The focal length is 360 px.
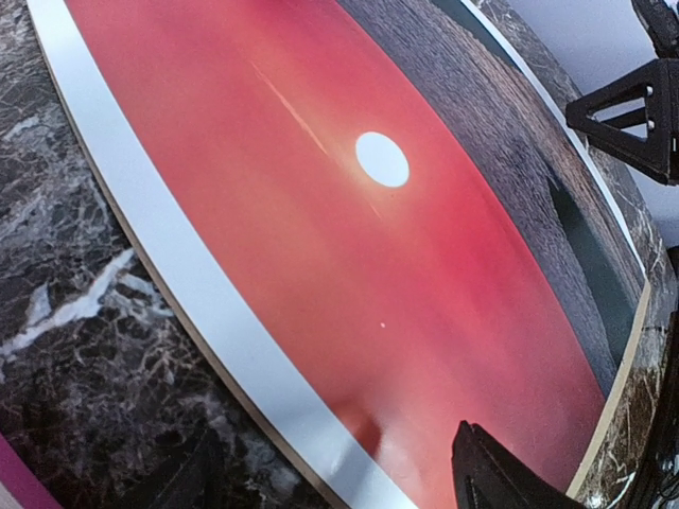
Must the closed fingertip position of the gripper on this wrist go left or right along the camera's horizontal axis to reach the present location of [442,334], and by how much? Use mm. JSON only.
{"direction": "right", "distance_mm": 41}

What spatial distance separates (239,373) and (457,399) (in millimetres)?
85

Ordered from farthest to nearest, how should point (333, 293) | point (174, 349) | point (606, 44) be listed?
point (606, 44)
point (333, 293)
point (174, 349)

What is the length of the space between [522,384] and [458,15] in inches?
9.95

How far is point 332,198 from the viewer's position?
0.434 ft

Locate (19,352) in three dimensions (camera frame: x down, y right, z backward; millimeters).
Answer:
(30, -95, -80)

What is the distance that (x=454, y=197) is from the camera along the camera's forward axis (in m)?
0.16

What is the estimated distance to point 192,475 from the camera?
7.1cm

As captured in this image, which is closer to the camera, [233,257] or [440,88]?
[233,257]

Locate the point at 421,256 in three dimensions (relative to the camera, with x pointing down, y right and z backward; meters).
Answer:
(0.000, 0.036, -0.141)

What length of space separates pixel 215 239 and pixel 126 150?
0.148ft

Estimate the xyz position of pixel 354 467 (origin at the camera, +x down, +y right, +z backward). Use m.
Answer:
(0.071, 0.008, -0.108)

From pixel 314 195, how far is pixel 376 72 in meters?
0.08

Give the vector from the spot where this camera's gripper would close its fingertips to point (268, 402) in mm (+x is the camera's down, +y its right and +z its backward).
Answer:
(-9, -21, -12)

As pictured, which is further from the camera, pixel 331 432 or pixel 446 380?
pixel 446 380

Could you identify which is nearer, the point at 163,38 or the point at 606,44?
the point at 163,38

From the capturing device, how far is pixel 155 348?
0.10 metres

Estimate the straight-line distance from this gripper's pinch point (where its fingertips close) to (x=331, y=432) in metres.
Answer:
0.02

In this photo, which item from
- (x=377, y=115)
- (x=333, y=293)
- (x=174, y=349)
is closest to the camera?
(x=174, y=349)

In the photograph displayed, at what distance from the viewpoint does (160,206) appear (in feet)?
0.35

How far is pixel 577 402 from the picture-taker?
0.16 meters

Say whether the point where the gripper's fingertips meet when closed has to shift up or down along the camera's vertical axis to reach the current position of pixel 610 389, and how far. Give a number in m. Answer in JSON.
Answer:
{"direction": "down", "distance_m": 0.034}

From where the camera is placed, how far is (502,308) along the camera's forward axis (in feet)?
0.50

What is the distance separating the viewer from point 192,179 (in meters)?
0.11

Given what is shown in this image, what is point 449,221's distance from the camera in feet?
0.50

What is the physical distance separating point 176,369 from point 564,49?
46.0 cm

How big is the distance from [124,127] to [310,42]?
9.4cm
